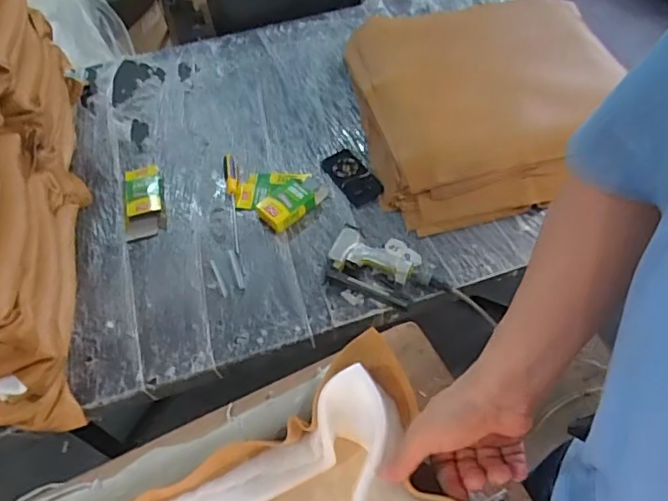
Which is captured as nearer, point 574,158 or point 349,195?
point 574,158

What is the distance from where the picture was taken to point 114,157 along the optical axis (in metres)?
1.33

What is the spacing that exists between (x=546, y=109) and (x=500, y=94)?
0.346 feet

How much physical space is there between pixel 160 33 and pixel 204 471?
2.17 meters

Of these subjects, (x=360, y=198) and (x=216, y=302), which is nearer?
(x=216, y=302)

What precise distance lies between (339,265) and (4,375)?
0.59 m

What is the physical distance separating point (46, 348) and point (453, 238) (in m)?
0.77

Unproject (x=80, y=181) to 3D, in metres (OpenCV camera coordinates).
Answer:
(-0.584, -0.160, 1.284)

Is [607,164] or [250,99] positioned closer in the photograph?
[607,164]

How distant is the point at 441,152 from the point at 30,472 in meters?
1.51

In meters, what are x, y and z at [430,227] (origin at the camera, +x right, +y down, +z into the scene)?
(0.209, -0.049, 1.155)

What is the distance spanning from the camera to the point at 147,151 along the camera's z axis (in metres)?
1.34

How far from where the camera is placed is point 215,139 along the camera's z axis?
1.35 m

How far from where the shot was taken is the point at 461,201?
3.763ft

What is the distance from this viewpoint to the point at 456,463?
0.50m

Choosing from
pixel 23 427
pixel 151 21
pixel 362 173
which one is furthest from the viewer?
pixel 151 21

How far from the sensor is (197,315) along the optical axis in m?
1.07

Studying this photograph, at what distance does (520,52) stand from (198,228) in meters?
0.83

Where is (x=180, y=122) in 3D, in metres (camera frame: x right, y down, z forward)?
(-0.391, -0.328, 1.401)

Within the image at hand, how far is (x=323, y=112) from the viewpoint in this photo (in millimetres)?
1390

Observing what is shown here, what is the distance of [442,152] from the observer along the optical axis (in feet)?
3.75

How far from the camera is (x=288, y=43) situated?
1562mm

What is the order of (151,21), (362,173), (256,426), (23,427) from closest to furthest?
(256,426), (23,427), (362,173), (151,21)
